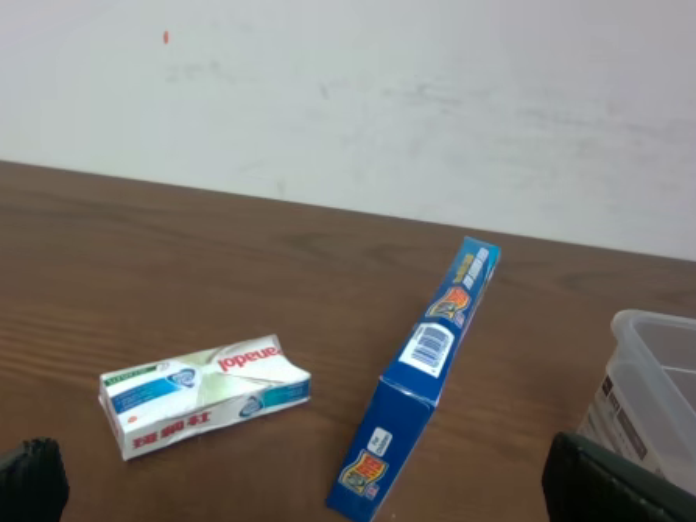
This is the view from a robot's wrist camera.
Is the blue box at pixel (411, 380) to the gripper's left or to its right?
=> Right.
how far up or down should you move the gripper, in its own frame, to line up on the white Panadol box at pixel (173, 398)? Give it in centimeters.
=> 11.2 cm down.
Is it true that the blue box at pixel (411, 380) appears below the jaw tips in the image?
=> No.
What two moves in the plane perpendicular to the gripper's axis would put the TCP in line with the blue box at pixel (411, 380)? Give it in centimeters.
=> 5.1 cm right, then 5.9 cm down.
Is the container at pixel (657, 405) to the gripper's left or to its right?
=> Right.
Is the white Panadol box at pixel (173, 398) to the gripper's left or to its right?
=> Left.
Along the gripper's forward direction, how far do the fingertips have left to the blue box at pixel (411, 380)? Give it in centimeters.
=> 10.2 cm.
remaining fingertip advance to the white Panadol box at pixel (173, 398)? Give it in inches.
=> 6.1 in.
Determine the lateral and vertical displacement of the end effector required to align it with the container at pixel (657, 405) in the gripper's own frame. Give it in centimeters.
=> 17.1 cm right, then 8.3 cm down.
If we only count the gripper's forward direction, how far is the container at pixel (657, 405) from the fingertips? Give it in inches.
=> 4.5 in.
